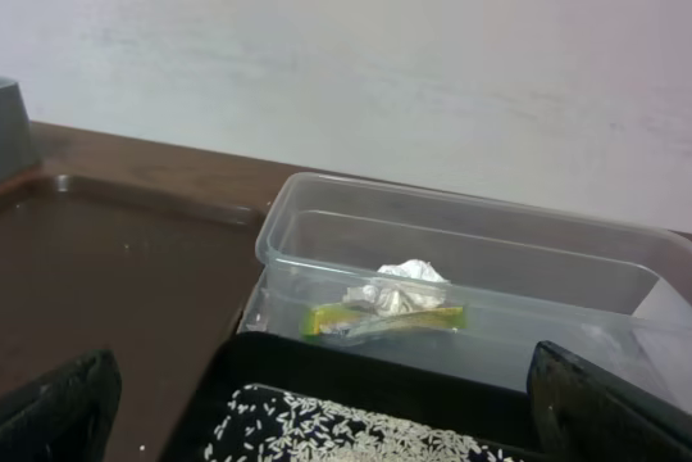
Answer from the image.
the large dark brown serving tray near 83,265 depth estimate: 37.1 centimeters
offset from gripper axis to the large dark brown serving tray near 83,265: 20.9 centimeters to the left, then 11.2 centimeters down
